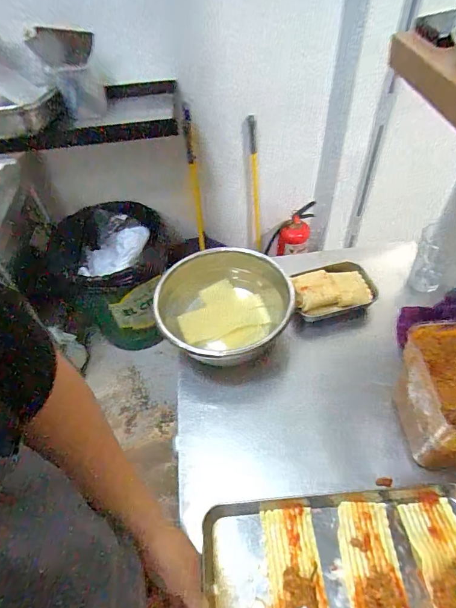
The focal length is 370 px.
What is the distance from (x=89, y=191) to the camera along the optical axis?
148.6 cm

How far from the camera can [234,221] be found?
172.7 cm

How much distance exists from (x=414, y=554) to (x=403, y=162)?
1412mm

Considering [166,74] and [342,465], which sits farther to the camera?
[166,74]

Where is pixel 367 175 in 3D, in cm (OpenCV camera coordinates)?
(57.9, -53.5, 155.7)

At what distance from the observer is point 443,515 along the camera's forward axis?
55.0 centimetres

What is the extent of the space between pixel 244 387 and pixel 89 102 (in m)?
0.90

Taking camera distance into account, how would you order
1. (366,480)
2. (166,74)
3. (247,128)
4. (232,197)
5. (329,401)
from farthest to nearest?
1. (232,197)
2. (247,128)
3. (166,74)
4. (329,401)
5. (366,480)

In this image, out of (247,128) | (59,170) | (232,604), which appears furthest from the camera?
(59,170)

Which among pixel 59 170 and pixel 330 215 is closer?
pixel 59 170

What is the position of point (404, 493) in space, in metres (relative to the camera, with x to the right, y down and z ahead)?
(0.265, 0.285, 0.563)

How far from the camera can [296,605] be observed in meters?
0.49

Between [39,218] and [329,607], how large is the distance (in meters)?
1.48

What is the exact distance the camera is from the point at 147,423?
145.2cm

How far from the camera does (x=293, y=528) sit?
555 mm

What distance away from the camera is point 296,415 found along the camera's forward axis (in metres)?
0.69

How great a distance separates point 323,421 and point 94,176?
1.25 metres

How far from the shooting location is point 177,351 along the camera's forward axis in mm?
1571

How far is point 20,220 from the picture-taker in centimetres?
140.4

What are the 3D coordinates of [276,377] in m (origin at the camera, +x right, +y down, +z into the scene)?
(0.095, 0.144, 0.734)

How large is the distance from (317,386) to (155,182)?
104.0 centimetres

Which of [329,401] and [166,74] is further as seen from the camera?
[166,74]

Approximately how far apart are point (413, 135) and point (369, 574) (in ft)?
4.61
